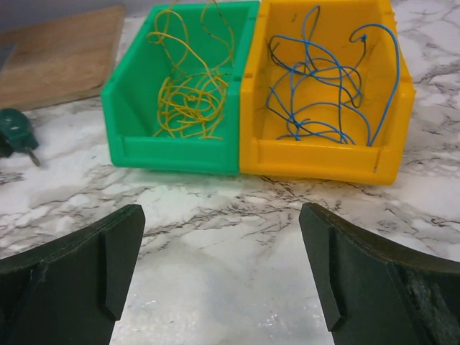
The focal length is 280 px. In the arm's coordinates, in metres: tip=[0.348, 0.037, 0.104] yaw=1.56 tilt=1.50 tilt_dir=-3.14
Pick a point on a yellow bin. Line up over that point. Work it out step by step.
Yellow bin: pixel (323, 159)
Going straight down, the gripper lands at: (241, 266)
Gap right in the image ≈ 0.070 m
Gap up in the image ≈ 0.065 m
Image right, in the arm's axes = (cos(yaw), sin(yaw)) = (cos(1.56), sin(1.56)) = (0.011, 1.000)
Image up, in the arm's axes = (-sin(yaw), cos(yaw)) = (-1.000, 0.011)
Move = gap right · image right + gap up · image up = 0.070 · (0.011, 1.000) + 0.065 · (-1.000, 0.011) = (-0.064, 0.071) m
Target = tip + move = (0.348, 0.037) + (-0.064, 0.071) = (0.284, 0.108) m
Length of the move = √((-0.064)² + 0.071²) = 0.096 m
Already lined up (within 0.02 m)? 0.096 ≥ 0.02, so no
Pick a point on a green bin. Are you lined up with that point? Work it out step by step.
Green bin: pixel (172, 154)
Going straight down, the gripper lands at: (241, 266)
Gap right in the image ≈ -0.053 m
Gap up in the image ≈ 0.086 m
Image right, in the arm's axes = (cos(yaw), sin(yaw)) = (cos(1.56), sin(1.56)) = (0.011, 1.000)
Image up, in the arm's axes = (-sin(yaw), cos(yaw)) = (-1.000, 0.011)
Move = gap right · image right + gap up · image up = -0.053 · (0.011, 1.000) + 0.086 · (-1.000, 0.011) = (-0.087, -0.052) m
Target = tip + move = (0.348, 0.037) + (-0.087, -0.052) = (0.261, -0.015) m
Length of the move = √((-0.087)² + (-0.052)²) = 0.101 m
Lined up (within 0.02 m)? 0.101 ≥ 0.02, so no
